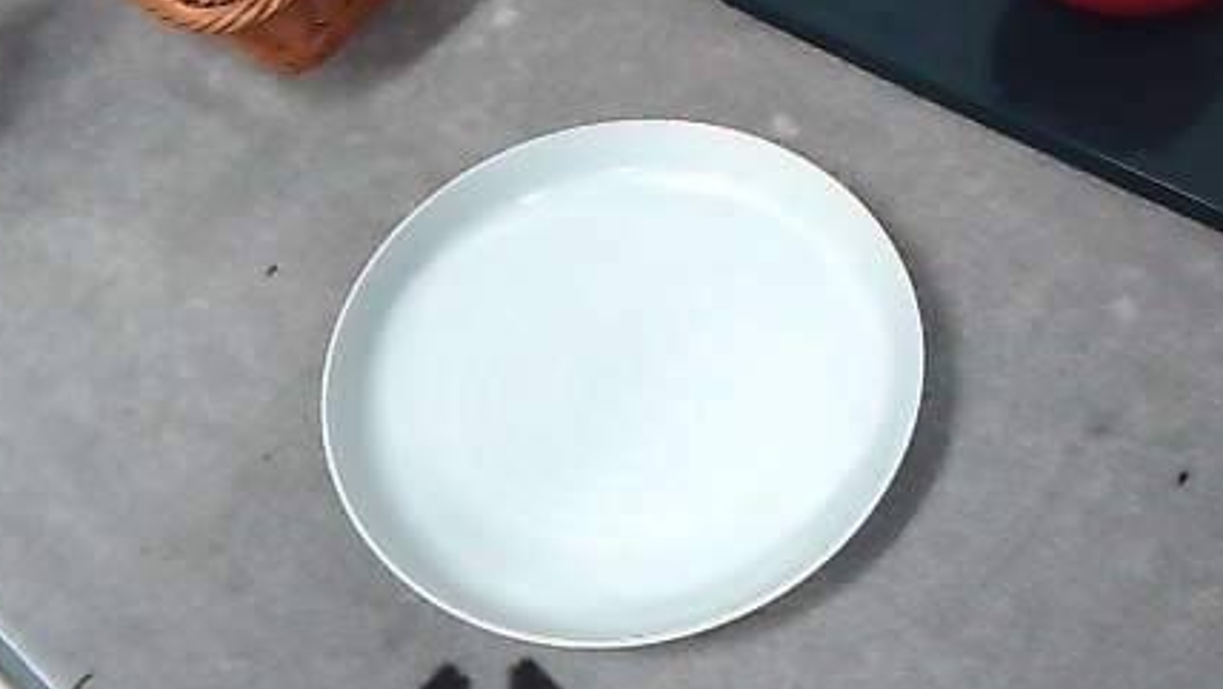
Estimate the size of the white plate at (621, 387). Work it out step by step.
True span ≈ 18.4 cm
Edge pixels: (324, 383), (921, 383)
Span in the image = 921 − 324 = 597 px
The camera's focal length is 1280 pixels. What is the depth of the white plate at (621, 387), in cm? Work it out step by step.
Distance = focal length × true span / span in the image = 1280 × 18.4 / 597 = 39.5 cm
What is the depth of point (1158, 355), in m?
0.372
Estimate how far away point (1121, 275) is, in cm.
38.6
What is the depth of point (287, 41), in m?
0.494
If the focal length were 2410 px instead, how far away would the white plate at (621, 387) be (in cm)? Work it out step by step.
Distance = focal length × true span / span in the image = 2410 × 18.4 / 597 = 74.3 cm
